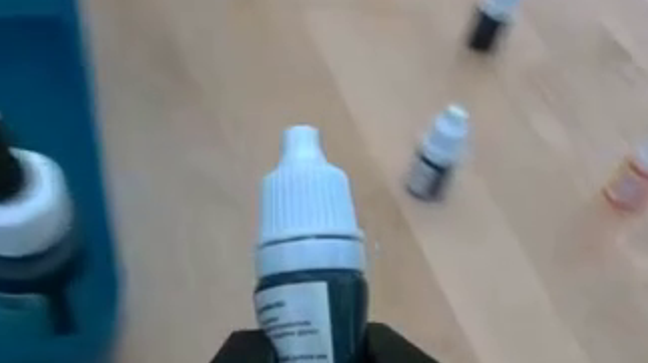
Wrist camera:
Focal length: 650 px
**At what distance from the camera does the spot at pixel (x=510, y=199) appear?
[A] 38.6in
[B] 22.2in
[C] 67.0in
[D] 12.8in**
[D]

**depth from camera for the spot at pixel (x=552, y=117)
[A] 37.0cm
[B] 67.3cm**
[A]

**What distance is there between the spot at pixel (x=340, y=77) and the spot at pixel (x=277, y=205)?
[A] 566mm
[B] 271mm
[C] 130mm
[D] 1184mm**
[B]

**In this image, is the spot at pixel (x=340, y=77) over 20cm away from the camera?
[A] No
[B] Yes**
[B]

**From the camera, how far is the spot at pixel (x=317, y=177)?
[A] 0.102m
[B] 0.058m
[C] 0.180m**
[A]

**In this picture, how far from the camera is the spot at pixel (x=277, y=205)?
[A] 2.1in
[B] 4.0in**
[B]

